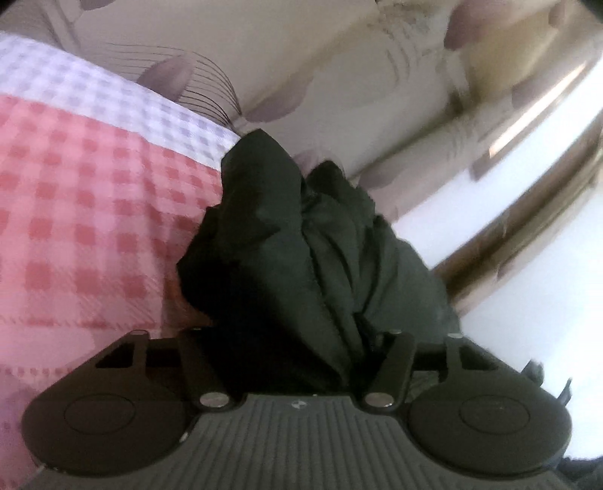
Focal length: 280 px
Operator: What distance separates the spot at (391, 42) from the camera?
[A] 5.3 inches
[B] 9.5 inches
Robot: B
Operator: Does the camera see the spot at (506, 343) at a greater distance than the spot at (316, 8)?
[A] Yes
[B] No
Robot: A
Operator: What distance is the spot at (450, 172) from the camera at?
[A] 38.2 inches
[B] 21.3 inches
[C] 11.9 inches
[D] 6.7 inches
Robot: B
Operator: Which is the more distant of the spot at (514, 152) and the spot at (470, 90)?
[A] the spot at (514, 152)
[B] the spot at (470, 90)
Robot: A
